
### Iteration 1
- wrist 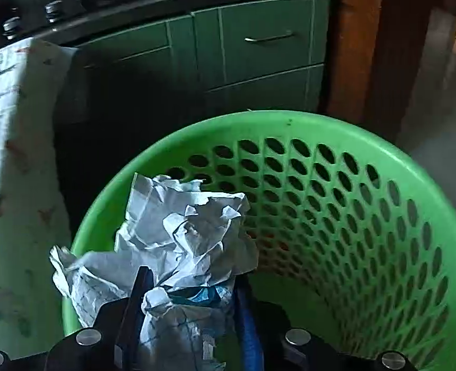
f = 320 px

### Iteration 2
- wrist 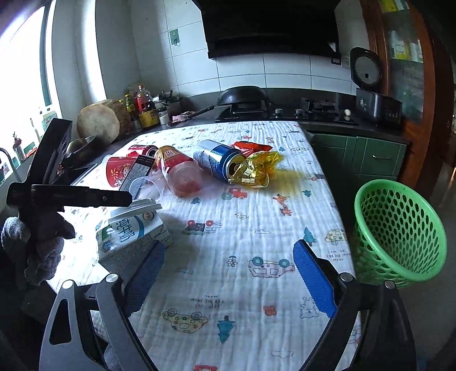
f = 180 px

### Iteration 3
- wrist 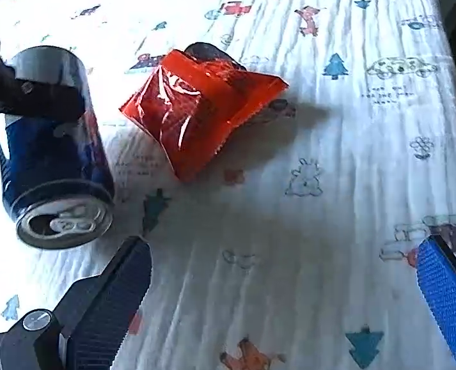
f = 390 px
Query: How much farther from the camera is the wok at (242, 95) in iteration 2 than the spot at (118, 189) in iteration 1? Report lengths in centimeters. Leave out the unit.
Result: 63.6
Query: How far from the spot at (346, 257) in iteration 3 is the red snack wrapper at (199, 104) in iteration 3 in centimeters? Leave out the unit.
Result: 12.1
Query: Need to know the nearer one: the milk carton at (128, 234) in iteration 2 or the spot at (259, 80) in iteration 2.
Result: milk carton at (128, 234) in iteration 2
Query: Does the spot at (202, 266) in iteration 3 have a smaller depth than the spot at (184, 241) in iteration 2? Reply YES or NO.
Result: YES
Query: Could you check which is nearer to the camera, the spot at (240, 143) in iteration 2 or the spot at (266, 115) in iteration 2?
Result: spot at (240, 143) in iteration 2
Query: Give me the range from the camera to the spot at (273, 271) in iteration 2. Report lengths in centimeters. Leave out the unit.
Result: 18.3
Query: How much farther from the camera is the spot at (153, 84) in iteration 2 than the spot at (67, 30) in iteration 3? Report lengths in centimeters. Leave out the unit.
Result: 69.8
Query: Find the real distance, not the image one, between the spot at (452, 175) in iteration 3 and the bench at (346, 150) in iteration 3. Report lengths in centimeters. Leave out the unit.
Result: 6.3
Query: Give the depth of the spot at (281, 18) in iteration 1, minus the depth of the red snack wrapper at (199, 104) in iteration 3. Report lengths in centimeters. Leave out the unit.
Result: 48.9
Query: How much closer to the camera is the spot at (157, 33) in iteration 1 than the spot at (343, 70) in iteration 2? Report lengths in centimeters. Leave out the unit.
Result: 18.4
